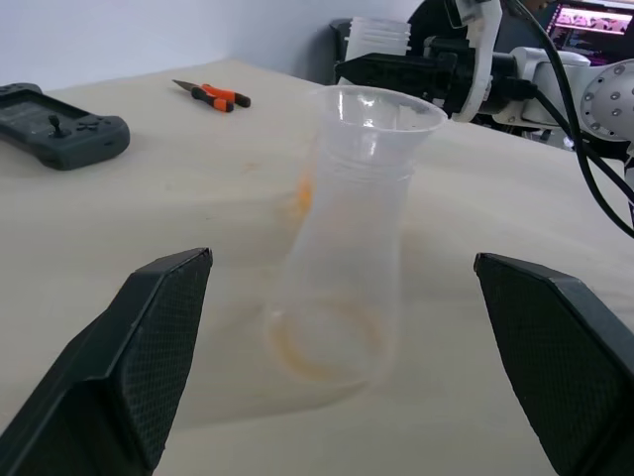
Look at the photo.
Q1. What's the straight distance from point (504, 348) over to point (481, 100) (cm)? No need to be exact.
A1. Around 24 cm

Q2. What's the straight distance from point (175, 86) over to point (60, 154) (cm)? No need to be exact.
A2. Around 34 cm

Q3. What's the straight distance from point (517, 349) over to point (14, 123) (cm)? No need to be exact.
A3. Around 53 cm

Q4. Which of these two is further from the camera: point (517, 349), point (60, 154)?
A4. Point (60, 154)

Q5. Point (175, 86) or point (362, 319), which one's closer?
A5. Point (362, 319)

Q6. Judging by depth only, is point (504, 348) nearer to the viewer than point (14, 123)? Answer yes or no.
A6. Yes

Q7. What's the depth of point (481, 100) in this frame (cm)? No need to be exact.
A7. Around 28 cm

